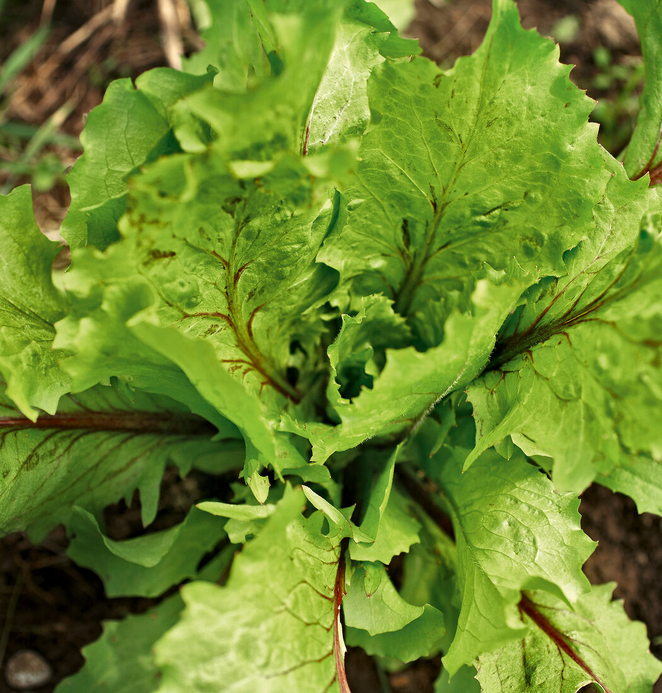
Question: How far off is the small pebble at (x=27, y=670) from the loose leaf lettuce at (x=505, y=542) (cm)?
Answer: 24.7 centimeters.

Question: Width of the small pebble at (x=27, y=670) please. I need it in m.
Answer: 0.023 meters.

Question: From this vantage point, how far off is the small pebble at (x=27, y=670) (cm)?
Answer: 39.1 centimeters.

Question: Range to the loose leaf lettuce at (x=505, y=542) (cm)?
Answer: 28.7 centimeters.

